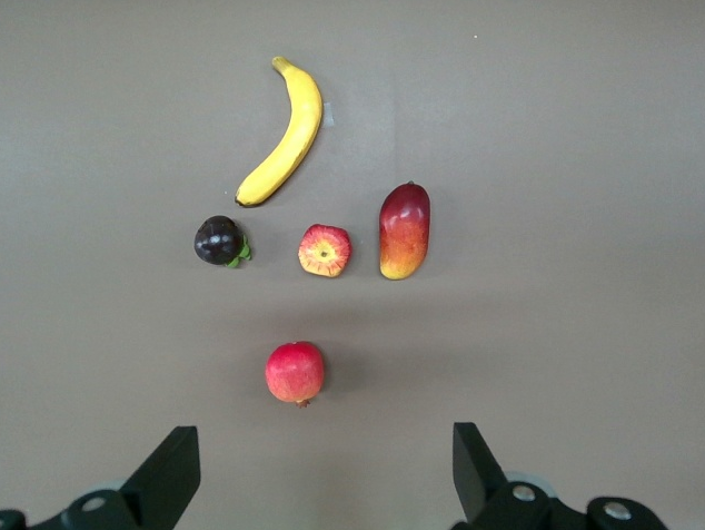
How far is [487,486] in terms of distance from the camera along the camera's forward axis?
0.113 meters

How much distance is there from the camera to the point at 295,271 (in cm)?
58.7

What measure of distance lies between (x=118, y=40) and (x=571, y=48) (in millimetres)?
572

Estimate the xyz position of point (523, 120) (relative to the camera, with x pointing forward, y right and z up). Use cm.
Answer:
(55.0, 21.9, 18.5)

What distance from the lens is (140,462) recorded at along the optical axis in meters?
0.635

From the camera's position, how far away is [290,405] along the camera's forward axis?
2.020 feet

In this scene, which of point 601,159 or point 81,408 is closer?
point 601,159

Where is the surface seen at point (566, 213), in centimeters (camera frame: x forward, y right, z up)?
(56.5, 28.3, 6.8)

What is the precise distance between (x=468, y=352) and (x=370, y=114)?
0.347 metres

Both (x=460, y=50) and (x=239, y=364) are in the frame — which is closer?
(x=460, y=50)

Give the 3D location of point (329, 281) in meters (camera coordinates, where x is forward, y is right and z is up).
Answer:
(0.588, -0.031, -0.022)

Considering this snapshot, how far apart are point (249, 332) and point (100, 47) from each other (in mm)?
415

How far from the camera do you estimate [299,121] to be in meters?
0.525

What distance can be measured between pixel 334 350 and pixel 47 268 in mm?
414

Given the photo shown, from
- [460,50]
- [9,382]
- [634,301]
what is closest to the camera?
[460,50]

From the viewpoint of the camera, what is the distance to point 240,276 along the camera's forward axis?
1.936ft

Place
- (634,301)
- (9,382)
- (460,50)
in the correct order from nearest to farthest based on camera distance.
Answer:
1. (460,50)
2. (634,301)
3. (9,382)

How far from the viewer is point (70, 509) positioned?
102 mm

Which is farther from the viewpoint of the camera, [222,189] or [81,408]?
[81,408]

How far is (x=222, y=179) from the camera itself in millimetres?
572

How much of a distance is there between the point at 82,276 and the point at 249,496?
1.308 ft

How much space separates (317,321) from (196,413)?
22.7 cm

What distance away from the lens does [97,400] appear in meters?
0.622
